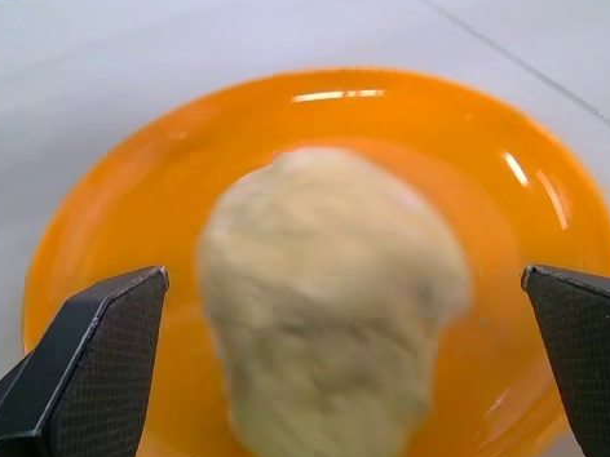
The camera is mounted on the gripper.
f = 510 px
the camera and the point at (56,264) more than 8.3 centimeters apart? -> Yep
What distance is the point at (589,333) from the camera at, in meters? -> 0.083 meters
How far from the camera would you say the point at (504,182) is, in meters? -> 0.196 meters
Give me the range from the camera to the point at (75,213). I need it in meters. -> 0.205 meters
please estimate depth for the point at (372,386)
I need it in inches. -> 4.3 inches
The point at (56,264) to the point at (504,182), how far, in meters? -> 0.173 meters
